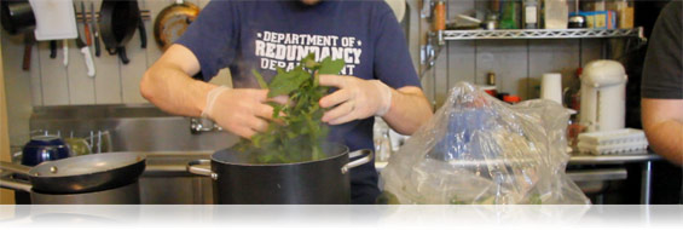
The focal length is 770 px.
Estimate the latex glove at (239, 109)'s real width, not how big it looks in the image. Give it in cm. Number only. 10.3
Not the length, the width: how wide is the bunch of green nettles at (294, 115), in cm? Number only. 19.1
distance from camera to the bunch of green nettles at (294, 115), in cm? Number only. 154.0
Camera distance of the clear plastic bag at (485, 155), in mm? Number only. 1761
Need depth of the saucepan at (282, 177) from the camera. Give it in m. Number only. 1.443
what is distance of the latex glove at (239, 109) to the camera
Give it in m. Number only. 1.700
